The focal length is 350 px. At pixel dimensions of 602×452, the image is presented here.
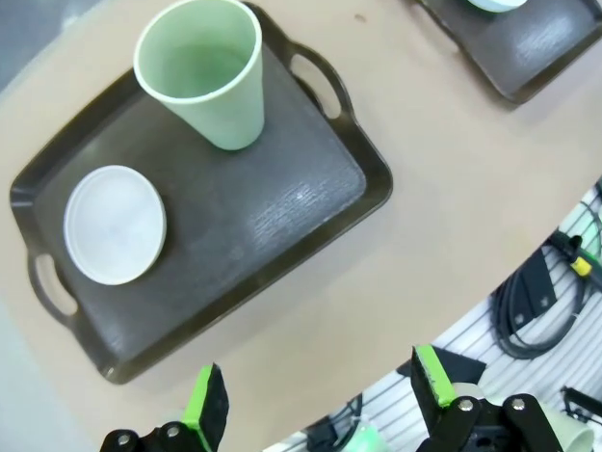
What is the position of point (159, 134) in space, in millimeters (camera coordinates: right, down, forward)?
(-153, -100, 349)

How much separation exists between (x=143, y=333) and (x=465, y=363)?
1.660 ft

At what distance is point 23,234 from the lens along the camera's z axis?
1.069 feet

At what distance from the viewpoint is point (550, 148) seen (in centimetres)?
41.8

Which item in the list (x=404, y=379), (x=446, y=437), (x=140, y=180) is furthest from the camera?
(x=404, y=379)

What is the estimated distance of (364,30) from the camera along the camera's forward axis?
386mm

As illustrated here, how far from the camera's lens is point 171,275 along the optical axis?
0.347 m

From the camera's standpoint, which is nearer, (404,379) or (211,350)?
(211,350)

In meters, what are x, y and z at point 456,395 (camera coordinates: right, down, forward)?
(0.049, 0.052, 0.093)

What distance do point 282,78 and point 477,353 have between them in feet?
1.766

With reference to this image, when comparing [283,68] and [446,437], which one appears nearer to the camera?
[446,437]

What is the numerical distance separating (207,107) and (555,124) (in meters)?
0.503

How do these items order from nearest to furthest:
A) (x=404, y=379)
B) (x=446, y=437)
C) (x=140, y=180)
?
(x=446, y=437)
(x=140, y=180)
(x=404, y=379)

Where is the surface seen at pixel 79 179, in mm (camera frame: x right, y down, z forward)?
(-249, -54, 338)

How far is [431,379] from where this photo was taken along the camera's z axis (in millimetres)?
104

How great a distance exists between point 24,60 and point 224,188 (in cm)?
35.0

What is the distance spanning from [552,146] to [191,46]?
0.495 metres

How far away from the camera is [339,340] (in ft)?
1.225

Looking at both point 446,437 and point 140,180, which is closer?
point 446,437

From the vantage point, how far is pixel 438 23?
1.259 feet

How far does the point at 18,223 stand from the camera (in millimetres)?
325

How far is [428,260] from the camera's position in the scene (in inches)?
15.32

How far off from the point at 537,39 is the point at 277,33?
363 millimetres
